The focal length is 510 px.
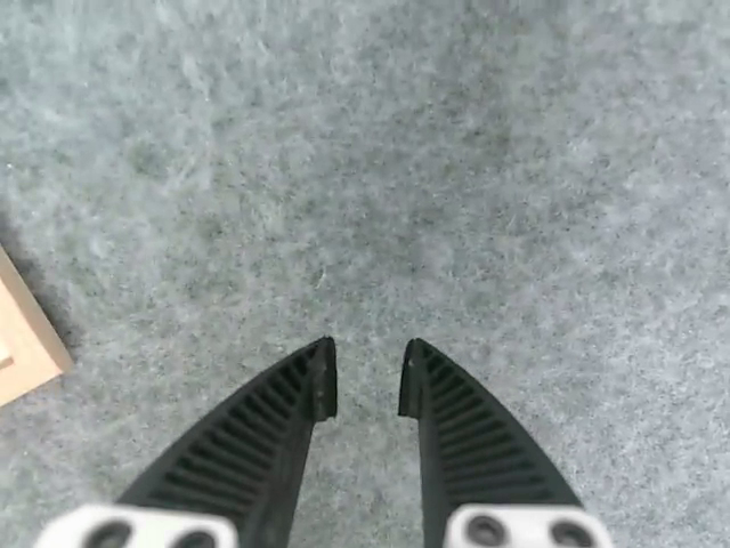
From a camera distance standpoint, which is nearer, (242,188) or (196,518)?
(196,518)

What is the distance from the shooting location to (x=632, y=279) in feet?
0.551

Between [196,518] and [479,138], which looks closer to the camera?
[196,518]

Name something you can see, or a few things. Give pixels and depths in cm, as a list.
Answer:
- tray (22,331): 15.2 cm

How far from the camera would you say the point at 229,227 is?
0.161 m

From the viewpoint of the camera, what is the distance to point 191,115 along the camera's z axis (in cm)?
15.6

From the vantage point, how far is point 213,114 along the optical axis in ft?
0.511

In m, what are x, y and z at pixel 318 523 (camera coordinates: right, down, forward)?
(-0.019, 0.083, 0.172)

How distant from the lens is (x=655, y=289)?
169 millimetres

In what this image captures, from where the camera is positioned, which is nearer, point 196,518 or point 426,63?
point 196,518

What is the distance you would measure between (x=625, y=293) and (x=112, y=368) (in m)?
0.167

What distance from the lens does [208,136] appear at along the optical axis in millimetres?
157

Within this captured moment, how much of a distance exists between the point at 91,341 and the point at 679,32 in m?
0.208

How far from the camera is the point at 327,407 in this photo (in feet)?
0.391

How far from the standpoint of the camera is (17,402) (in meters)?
0.164

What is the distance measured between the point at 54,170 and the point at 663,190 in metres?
0.190

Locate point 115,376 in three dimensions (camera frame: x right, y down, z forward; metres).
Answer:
(-0.083, 0.032, 0.165)

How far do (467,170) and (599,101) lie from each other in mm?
46
